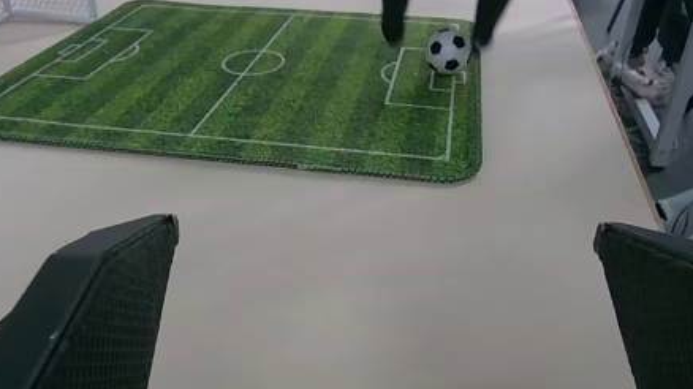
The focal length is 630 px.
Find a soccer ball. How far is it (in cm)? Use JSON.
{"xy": [450, 49], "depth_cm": 30.6}
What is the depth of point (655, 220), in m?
0.21
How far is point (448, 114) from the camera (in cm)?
27.3
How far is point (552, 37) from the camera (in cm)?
36.5
